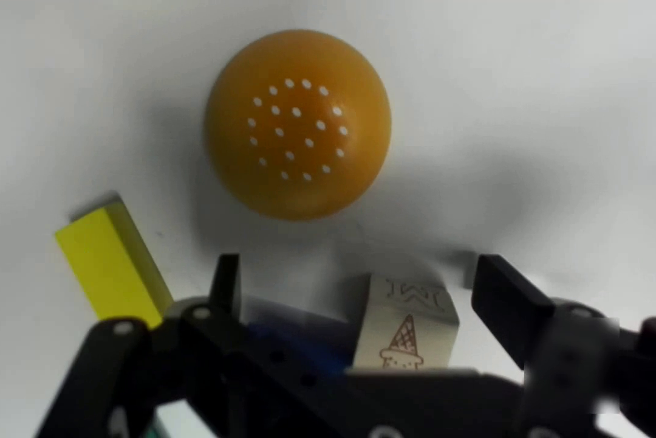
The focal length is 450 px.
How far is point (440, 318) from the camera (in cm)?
14.3
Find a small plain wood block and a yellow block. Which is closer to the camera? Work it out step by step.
Small plain wood block: pixel (403, 332), depth ≈ 14.3 cm
Yellow block: pixel (115, 268), depth ≈ 18.4 cm
Compare the depths: 14.3 < 18.4
Closer to the camera: small plain wood block
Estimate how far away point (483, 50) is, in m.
0.149
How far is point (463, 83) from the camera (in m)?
0.152
